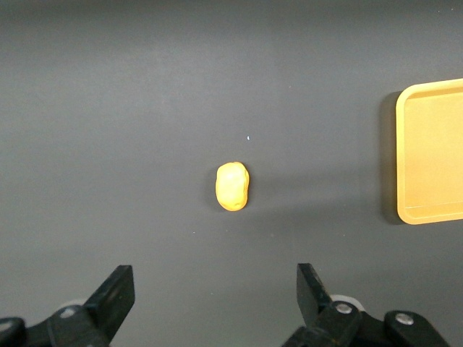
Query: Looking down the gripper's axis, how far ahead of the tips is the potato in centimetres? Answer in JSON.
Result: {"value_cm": 33.9}
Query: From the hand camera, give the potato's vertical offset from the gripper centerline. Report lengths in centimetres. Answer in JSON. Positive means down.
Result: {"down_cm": -1.4}
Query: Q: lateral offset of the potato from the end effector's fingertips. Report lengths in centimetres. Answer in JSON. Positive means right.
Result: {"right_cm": 0.6}
